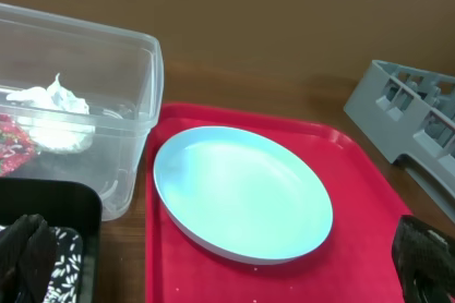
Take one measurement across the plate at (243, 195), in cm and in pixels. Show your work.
True span ≈ 18.2 cm
Opposite edges: (157, 154), (326, 238)
Span in pixels = sqrt((326 - 157)^2 + (238 - 154)^2) = 189 px
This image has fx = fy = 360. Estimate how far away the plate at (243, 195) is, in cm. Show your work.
Distance from the camera = focal length * true span / span in pixels = 360 * 18.2 / 189 = 34.7 cm
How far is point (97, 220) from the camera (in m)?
0.251
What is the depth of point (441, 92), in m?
0.686
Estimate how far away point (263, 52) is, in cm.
64.5
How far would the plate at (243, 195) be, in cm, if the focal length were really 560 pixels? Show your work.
Distance from the camera = focal length * true span / span in pixels = 560 * 18.2 / 189 = 53.9 cm
